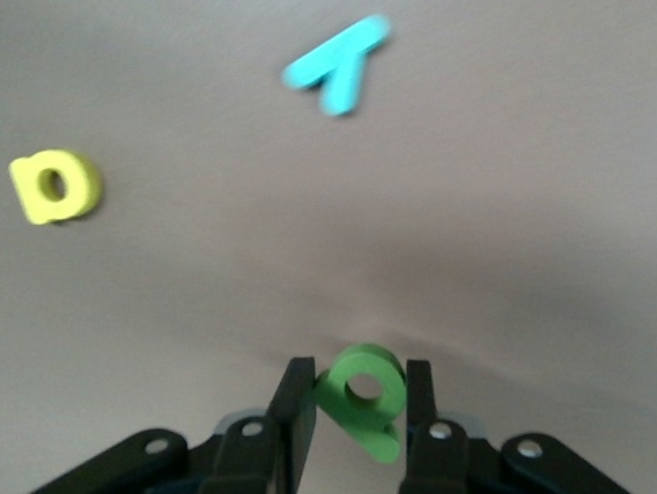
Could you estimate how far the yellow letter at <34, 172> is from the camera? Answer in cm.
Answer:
Roughly 17.9 centimeters from the viewpoint.
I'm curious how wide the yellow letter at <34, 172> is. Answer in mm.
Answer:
Around 27 millimeters across.
